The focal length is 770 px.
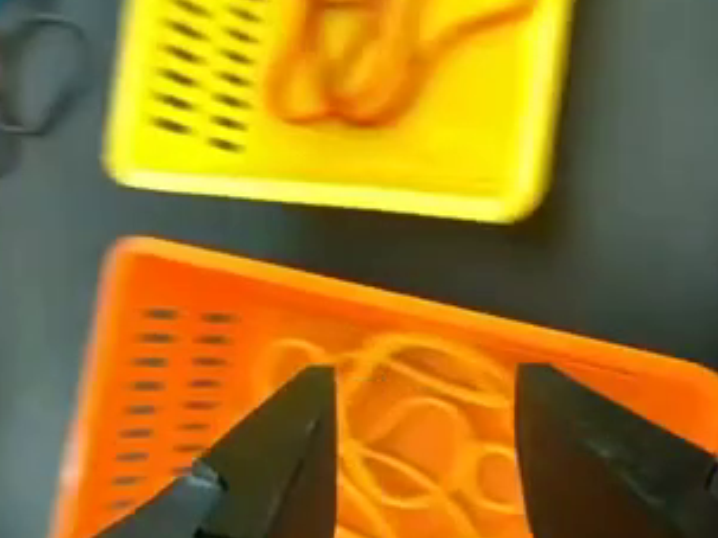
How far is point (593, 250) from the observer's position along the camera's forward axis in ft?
0.73

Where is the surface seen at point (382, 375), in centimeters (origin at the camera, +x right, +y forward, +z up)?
(0.7, 23.1, -3.2)

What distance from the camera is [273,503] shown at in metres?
0.07

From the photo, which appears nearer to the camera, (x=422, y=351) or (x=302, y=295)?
(x=302, y=295)

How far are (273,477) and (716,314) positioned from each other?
0.17 m

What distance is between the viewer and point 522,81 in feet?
0.74

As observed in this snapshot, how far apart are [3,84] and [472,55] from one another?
185 millimetres

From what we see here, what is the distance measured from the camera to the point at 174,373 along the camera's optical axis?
22.8cm

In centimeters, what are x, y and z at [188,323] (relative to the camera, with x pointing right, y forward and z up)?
(-5.1, 22.9, -1.6)

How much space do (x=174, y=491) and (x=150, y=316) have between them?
15.1 cm

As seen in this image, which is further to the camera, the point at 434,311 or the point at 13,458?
the point at 13,458

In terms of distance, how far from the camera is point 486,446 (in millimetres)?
220

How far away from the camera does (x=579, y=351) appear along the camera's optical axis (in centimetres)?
16.6

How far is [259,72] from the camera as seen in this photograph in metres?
0.25

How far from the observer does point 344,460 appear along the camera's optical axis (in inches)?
9.16

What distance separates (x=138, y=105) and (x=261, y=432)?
149mm

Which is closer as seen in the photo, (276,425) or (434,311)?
(276,425)

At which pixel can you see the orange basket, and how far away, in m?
[392,491], 0.229 m
